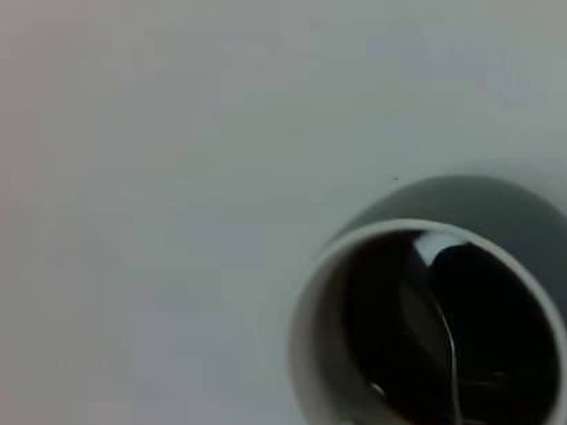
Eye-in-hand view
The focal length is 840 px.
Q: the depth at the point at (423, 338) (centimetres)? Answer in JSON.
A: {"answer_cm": 29.4}
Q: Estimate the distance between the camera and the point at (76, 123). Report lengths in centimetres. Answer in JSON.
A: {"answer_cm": 35.4}
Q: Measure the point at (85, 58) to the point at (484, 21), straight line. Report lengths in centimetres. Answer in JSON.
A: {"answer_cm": 16.1}
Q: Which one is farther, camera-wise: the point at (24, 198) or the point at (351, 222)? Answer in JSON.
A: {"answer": "point at (24, 198)"}
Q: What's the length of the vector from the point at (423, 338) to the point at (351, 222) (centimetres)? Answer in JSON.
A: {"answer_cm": 4.9}
